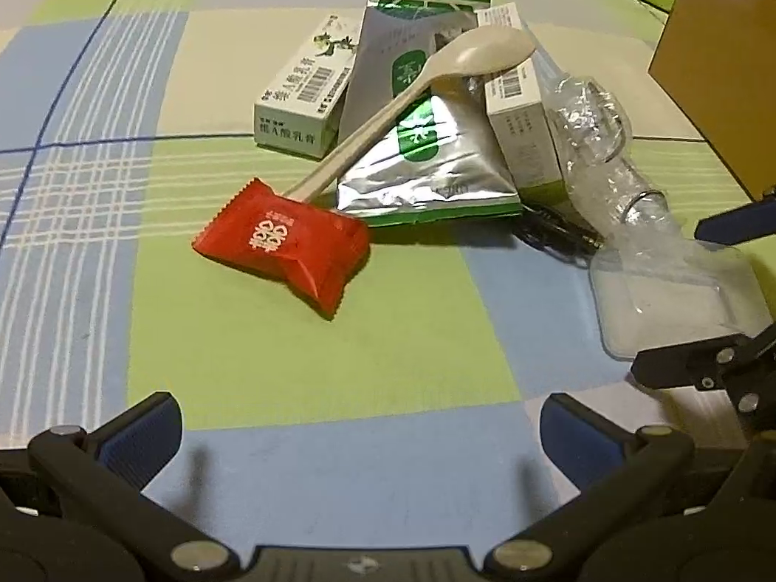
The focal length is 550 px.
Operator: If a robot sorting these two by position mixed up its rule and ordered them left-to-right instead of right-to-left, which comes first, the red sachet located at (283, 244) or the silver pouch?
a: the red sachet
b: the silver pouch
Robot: a
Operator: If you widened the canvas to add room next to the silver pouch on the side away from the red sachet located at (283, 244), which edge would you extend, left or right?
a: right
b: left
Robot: a
